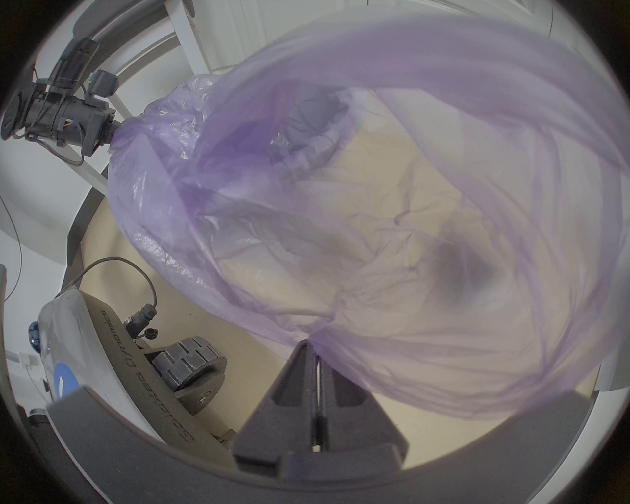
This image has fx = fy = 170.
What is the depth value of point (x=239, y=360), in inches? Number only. 9.6
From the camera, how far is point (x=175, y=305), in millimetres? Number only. 282
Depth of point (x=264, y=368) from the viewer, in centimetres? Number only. 23.9
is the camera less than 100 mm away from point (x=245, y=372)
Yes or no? no
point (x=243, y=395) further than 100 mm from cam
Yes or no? yes
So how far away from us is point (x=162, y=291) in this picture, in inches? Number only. 11.5
